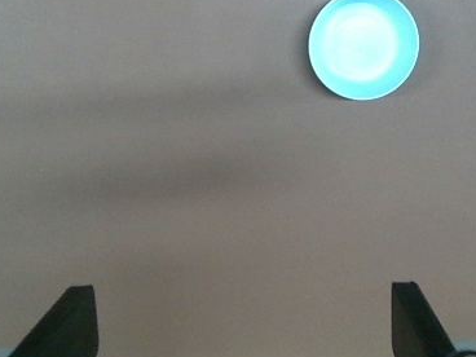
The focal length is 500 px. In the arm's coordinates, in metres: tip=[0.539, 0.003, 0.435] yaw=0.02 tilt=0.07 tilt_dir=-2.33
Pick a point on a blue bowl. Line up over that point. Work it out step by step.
Blue bowl: pixel (364, 44)
Going straight down, the gripper lands at: (282, 98)
Error right in the image ≈ 0.095 m
Error up in the image ≈ 0.062 m
Image right, in the arm's axes = (cos(yaw), sin(yaw)) = (cos(0.02), sin(0.02)) = (1.000, 0.020)
Image up, in the arm's axes = (-sin(yaw), cos(yaw)) = (-0.020, 1.000)
Move = error right × image right + error up × image up = 0.095 × (1.000, 0.020) + 0.062 × (-0.020, 1.000) = (0.094, 0.064) m
Goal = tip + move = (0.539, 0.003) + (0.094, 0.064) = (0.633, 0.067) m
Length of the move = √(0.094² + 0.064²) = 0.114 m
Lined up already (within 0.02 m)? 0.114 ≥ 0.02, so no
